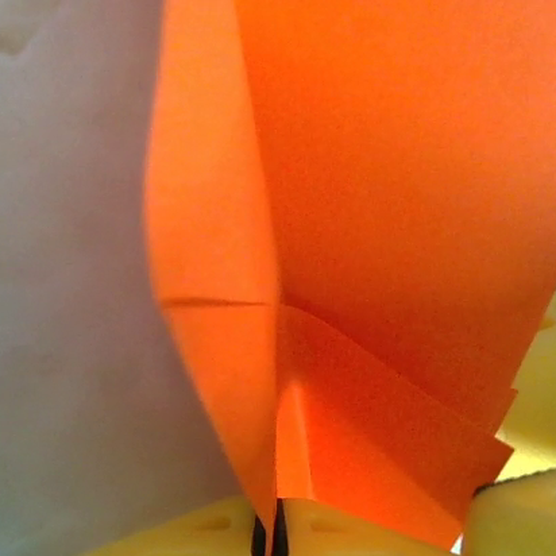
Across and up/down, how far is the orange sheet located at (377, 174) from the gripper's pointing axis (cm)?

right by 1.6 centimetres, up by 5.7 centimetres

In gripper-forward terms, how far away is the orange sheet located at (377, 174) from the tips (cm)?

1.5 centimetres

